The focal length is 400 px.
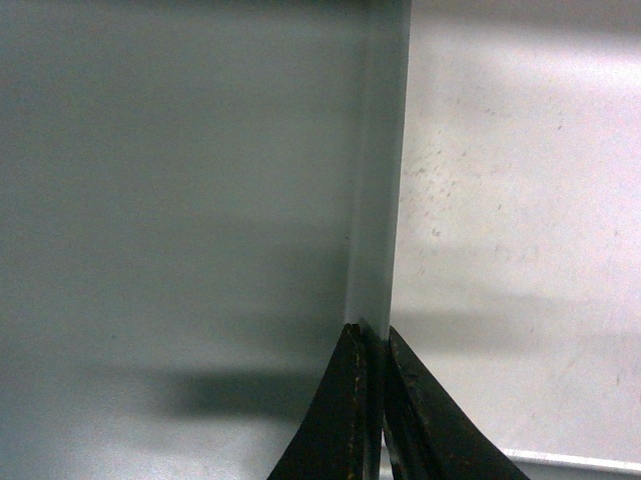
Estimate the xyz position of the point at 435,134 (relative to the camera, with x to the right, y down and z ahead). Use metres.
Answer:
(0.035, -0.037, 0.127)

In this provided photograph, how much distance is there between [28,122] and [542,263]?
0.165 m

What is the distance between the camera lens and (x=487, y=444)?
65 millimetres

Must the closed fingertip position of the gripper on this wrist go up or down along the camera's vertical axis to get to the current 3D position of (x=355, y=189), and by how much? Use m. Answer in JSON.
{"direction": "up", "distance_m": 0.041}

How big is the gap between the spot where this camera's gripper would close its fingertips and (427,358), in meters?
0.029

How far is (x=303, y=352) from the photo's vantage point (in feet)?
0.352

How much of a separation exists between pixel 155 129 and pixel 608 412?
0.161m

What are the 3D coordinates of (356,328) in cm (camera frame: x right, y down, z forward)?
(0.7, 1.9, 9.5)

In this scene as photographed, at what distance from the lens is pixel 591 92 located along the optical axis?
5.39 inches

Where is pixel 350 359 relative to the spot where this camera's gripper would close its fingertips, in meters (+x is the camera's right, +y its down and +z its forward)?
(-0.004, 0.000, -0.018)

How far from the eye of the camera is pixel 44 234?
0.115 metres

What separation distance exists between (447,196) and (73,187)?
0.371 feet

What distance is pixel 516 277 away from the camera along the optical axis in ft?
0.409

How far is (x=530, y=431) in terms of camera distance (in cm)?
11.7

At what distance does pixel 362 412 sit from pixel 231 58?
0.110 m

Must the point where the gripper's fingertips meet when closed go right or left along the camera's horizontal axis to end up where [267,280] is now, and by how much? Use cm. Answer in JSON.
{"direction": "left", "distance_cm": 2.5}

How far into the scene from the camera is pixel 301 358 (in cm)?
10.7

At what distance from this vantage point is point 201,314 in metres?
0.110

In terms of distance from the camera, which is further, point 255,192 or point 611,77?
point 611,77

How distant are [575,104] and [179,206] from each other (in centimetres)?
13.5

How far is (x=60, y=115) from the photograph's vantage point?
0.122m

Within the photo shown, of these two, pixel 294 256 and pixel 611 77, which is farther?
pixel 611 77

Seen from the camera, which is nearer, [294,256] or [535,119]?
[294,256]

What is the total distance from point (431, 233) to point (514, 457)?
0.071 meters

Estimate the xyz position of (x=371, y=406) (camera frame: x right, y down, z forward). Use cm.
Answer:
(1.0, 3.4, 8.8)
